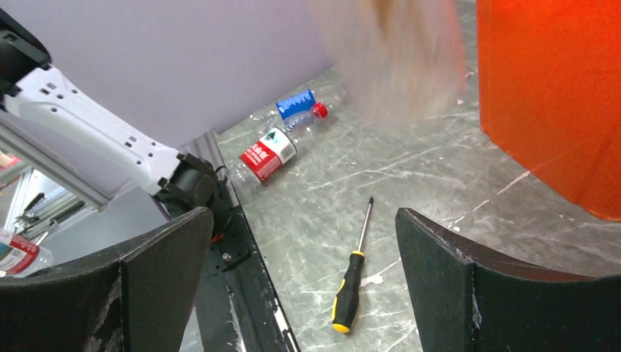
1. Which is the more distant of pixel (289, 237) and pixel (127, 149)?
pixel (289, 237)
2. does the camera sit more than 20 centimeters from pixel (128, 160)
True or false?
true
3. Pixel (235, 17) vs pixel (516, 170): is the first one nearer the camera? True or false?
false
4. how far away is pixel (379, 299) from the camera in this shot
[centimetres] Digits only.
39.8
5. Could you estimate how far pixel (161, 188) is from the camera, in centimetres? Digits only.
43.9
